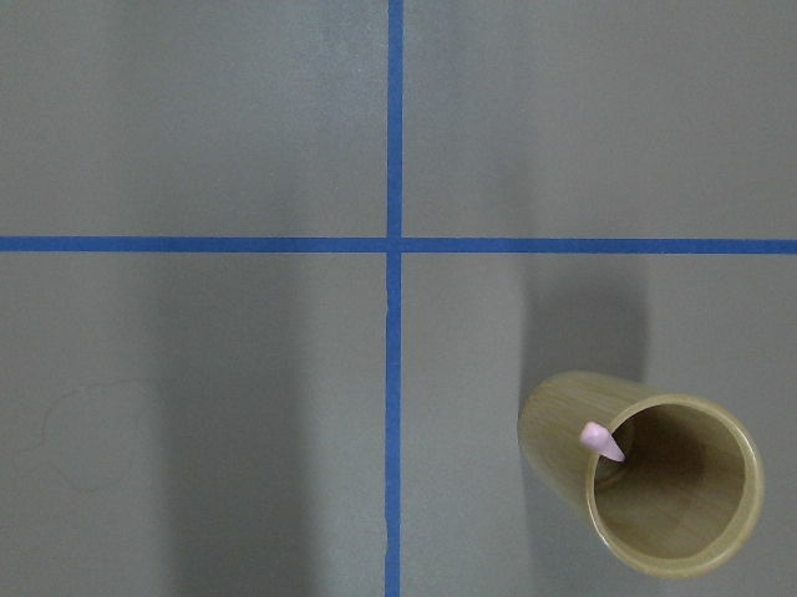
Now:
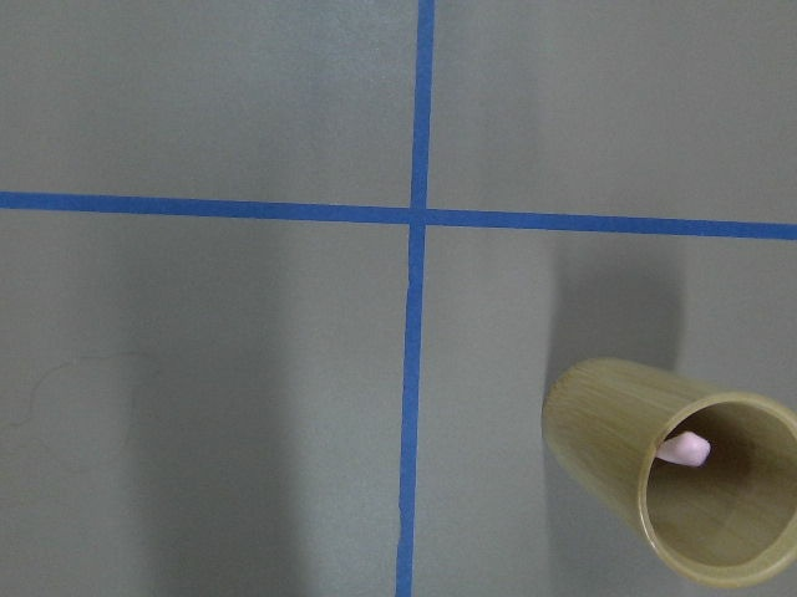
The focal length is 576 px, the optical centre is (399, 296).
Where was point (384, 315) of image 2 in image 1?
[365, 337]
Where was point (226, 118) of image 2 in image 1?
[216, 163]
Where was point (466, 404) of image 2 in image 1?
[445, 419]
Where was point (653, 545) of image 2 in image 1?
[604, 539]
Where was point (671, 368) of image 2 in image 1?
[640, 379]
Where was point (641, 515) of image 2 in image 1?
[591, 511]
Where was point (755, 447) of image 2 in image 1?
[706, 448]
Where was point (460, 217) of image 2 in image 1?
[433, 244]
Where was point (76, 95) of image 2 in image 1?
[82, 147]
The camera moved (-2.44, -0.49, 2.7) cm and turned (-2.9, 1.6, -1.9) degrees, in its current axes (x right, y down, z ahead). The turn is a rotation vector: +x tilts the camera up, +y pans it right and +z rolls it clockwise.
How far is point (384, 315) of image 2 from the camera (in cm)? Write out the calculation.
Same point in image 1: (365, 337)
Lens distortion: small
Corrected for the turn = (365, 337) rotated by (2.9, -1.6, 1.9) degrees = (348, 306)
Shift in x = 348 − 384 = -36 px
Pixels from centre = 348 − 399 = -51 px
Depth = (focal length × move right − pixels from centre × move ahead) / shift = (576 × (-2.44) − (-51) × 2.7) / (-36) = (-1405.44 − (-137.7)) / (-36) = -1267.74 / (-36) = 35.2 cm
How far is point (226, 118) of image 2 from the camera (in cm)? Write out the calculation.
Same point in image 1: (216, 163)
Lens distortion: small
Corrected for the turn = (216, 163) rotated by (2.9, -1.6, 1.9) degrees = (201, 124)
Shift in x = 201 − 226 = -25 px
Pixels from centre = 201 − 399 = -198 px
Depth = (focal length × move right − pixels from centre × move ahead) / shift = (576 × (-2.44) − (-198) × 2.7) / (-25) = (-1405.44 − (-534.6)) / (-25) = -870.84 / (-25) = 34.8 cm
